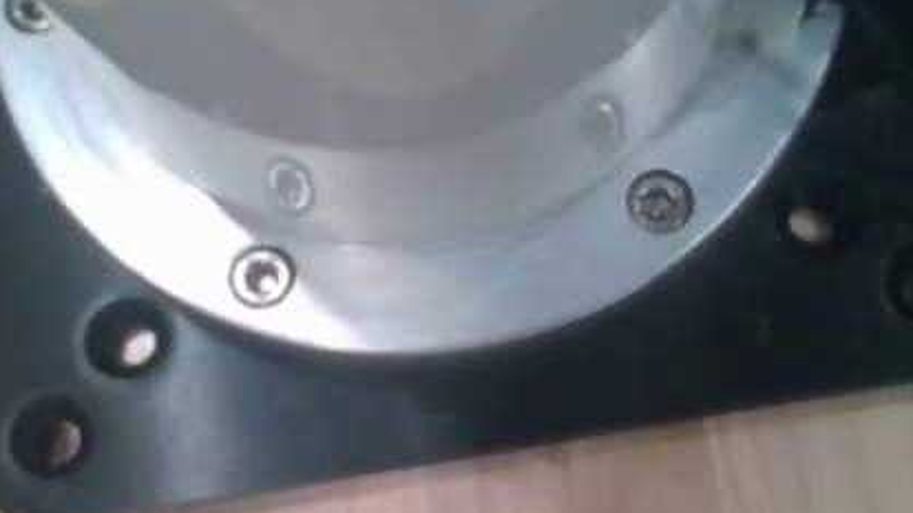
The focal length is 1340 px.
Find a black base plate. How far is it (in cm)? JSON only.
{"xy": [765, 321], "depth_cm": 18.6}
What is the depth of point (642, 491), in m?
0.19
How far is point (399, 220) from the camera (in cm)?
17.5
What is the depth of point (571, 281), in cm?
17.7
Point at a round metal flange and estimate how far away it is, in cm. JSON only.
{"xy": [259, 255], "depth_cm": 18.2}
